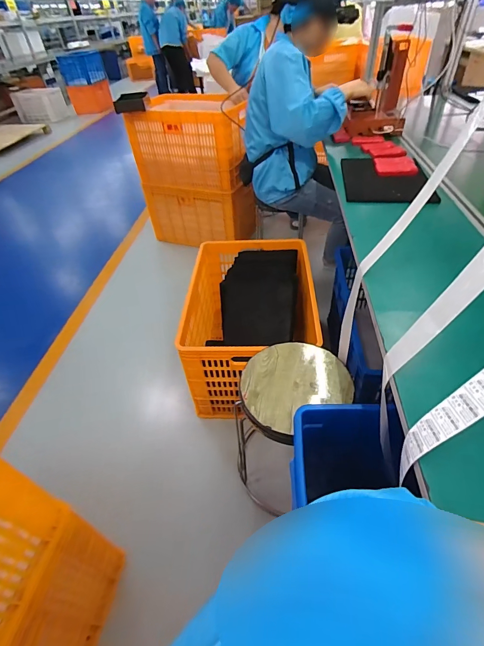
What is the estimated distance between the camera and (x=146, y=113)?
1651 mm

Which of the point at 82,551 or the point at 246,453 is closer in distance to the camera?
the point at 82,551

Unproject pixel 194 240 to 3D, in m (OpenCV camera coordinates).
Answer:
(-0.314, -0.539, 2.166)

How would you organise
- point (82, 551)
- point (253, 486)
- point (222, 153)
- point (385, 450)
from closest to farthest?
point (385, 450) < point (82, 551) < point (253, 486) < point (222, 153)

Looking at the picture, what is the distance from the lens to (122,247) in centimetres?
220.0

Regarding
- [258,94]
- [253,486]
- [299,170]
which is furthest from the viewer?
[299,170]

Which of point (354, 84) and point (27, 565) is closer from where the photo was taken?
point (27, 565)

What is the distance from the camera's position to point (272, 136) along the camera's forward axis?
4.374 feet

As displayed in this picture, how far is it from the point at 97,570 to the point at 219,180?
167.3cm

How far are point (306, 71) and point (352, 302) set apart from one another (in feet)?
3.127

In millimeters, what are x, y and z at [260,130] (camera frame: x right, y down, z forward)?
(74, -777, 1335)

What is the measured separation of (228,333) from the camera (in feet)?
4.069

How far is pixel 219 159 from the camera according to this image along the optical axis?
5.539 feet

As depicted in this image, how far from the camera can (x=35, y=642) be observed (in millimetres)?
648

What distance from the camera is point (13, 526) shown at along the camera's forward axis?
60.9 cm

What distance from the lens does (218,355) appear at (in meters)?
1.072

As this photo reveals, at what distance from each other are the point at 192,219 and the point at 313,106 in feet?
3.411

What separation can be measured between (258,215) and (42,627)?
5.371ft

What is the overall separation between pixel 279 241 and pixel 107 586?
129.6cm

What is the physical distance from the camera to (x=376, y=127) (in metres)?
1.278

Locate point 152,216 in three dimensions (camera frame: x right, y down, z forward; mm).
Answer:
(-558, -659, 2056)

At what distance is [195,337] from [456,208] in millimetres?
895

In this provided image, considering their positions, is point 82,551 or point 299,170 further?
point 299,170
